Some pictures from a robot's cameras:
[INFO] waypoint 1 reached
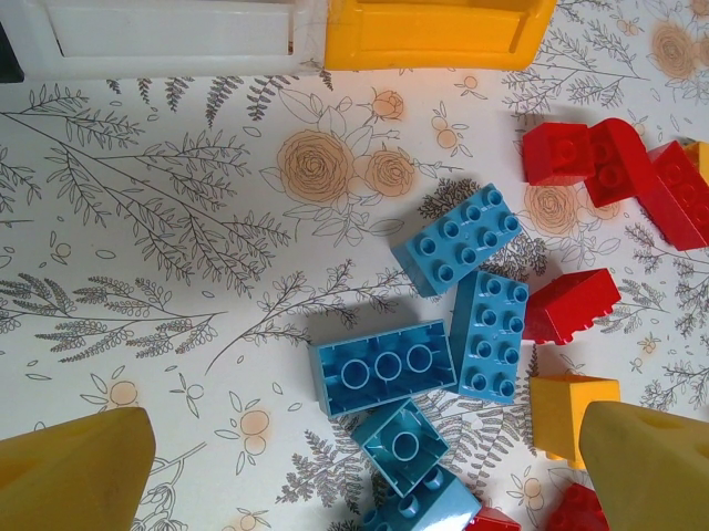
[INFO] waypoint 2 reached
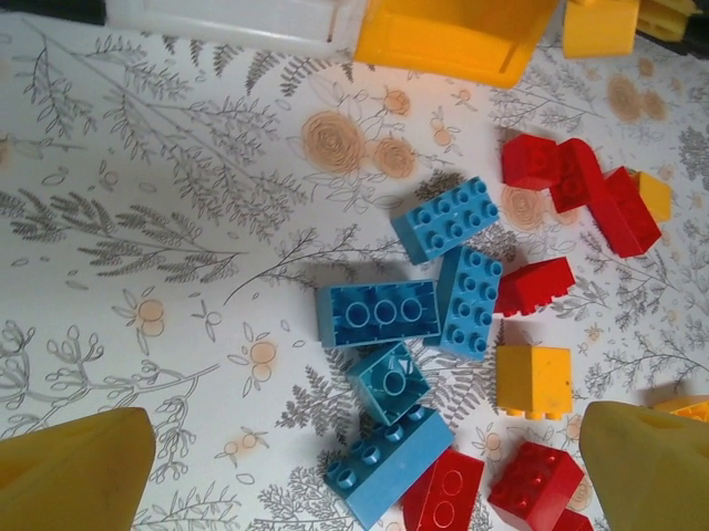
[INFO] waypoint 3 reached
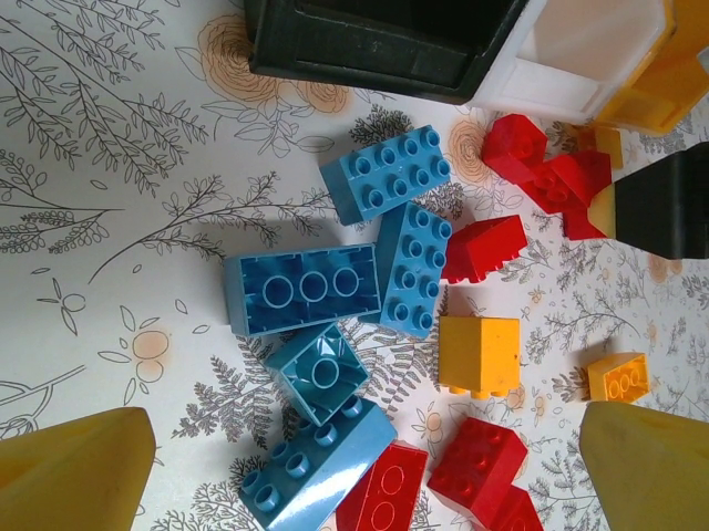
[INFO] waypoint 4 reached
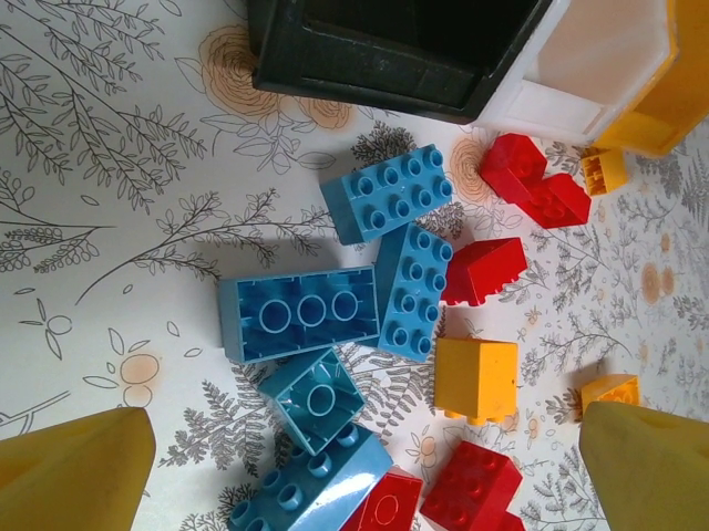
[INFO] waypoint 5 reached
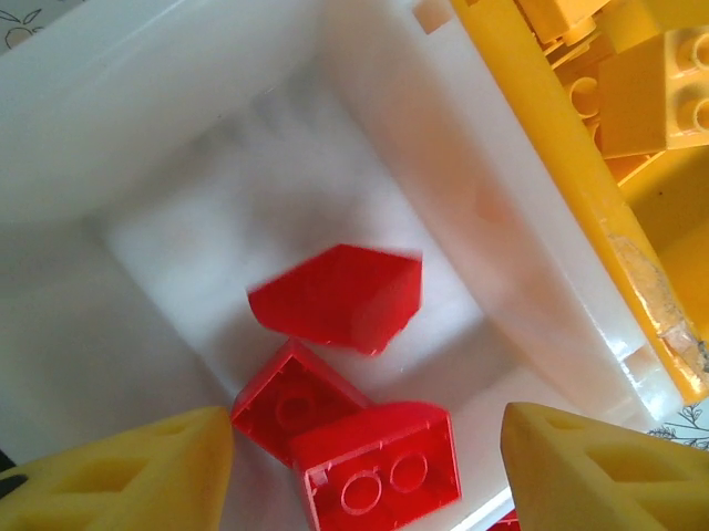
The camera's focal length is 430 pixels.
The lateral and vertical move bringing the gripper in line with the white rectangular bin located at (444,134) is 0.7 inches right and 2.2 inches up.
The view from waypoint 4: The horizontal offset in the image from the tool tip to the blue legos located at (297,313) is 1.0 inches left.
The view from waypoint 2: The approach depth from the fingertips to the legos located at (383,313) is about 5.2 inches.
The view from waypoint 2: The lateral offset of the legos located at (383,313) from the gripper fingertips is 0.5 inches right.
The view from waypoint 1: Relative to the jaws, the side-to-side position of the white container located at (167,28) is 3.1 inches left.
